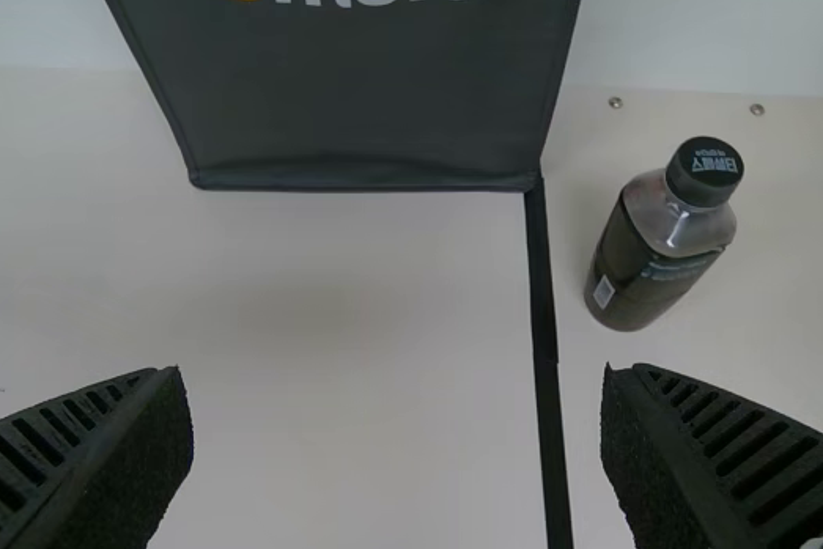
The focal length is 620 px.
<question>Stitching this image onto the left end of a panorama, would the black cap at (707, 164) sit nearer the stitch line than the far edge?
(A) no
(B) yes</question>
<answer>B</answer>
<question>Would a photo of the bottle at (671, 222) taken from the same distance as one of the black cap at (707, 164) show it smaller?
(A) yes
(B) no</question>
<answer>B</answer>
